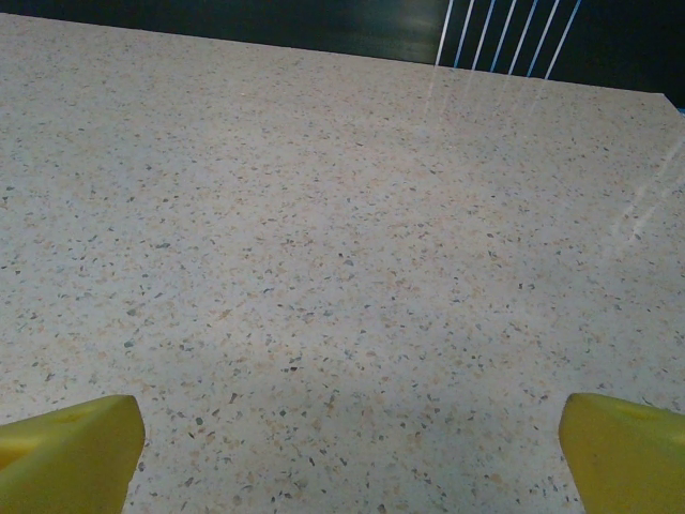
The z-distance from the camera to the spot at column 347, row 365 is 0.189 m.
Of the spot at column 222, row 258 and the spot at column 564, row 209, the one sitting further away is the spot at column 564, row 209.
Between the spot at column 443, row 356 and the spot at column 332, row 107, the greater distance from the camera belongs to the spot at column 332, row 107.
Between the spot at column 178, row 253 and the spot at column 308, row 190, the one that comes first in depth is the spot at column 178, row 253.
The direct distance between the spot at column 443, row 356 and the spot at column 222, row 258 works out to 0.125 m.
